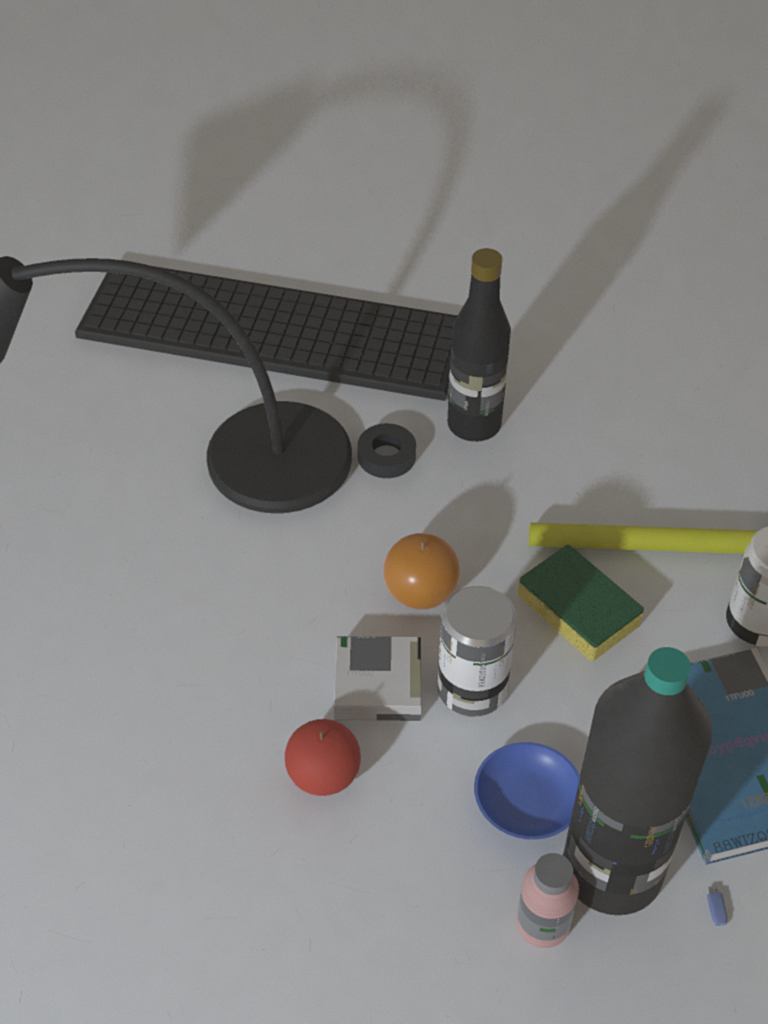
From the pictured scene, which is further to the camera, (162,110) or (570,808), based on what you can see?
(162,110)

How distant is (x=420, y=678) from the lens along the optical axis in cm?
134.5

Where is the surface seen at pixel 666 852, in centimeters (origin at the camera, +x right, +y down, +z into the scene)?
(22.5, 27.1, 115.5)

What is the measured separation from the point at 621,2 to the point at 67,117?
2.723 ft

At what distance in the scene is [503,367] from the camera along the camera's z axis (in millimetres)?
1503

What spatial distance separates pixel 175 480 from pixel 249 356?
18.3cm

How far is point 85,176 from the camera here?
186.7 centimetres

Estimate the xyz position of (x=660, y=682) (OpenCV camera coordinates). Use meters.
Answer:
(0.192, 0.118, 1.007)

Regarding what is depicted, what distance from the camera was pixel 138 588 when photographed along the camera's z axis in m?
1.44

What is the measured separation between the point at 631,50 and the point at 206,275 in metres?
0.76

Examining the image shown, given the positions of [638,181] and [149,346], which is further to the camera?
[638,181]

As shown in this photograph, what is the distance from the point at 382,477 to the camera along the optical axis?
1.54 meters

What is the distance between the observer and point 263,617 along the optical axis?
1.42 meters

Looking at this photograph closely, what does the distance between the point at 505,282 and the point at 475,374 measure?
284 millimetres

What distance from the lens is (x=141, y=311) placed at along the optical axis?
168.2 centimetres

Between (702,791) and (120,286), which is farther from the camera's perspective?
(120,286)

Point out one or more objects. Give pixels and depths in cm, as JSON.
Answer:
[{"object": "keyboard", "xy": [279, 331], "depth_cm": 165.8}, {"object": "sponge", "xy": [580, 602], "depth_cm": 139.7}]

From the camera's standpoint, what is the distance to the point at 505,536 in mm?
1487
